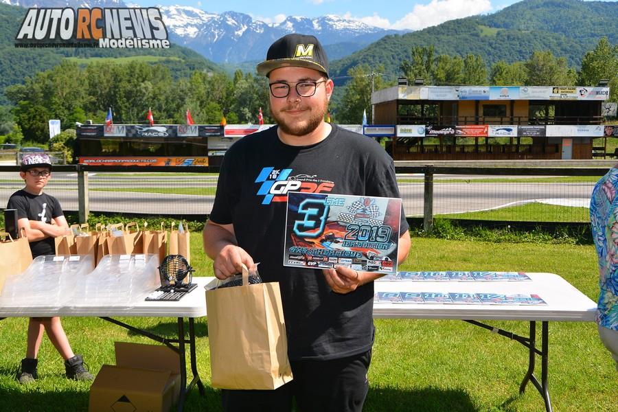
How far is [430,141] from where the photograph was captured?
76.8 m

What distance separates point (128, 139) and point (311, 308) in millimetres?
46839

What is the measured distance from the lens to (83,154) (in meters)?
46.8

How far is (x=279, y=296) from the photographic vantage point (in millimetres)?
2266

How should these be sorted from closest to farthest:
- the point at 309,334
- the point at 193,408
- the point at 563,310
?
1. the point at 309,334
2. the point at 563,310
3. the point at 193,408

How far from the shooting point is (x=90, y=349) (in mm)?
5238

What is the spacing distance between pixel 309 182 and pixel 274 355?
27.0 inches

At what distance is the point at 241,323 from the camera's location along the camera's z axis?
229cm

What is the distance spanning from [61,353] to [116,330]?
3.49ft

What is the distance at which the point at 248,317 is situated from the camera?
2279 millimetres

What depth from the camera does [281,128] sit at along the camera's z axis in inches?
93.7

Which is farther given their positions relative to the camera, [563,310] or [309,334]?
[563,310]

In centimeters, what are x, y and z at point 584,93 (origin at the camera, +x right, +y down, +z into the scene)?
(2549, -1047, 5416)

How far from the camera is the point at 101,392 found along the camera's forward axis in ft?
13.0

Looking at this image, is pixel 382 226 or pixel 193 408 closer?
pixel 382 226

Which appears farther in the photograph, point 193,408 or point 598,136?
point 598,136

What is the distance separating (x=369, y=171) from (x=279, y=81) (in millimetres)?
519

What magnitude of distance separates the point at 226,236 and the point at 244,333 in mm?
511

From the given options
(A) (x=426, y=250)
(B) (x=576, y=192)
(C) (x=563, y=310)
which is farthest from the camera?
(B) (x=576, y=192)

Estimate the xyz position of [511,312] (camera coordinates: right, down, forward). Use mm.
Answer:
(1212, 636, 3502)

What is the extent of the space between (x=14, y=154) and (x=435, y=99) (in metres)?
40.1

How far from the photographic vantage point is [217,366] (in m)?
2.33

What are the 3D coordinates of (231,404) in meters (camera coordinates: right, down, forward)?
(-0.33, 0.83, 2.45)
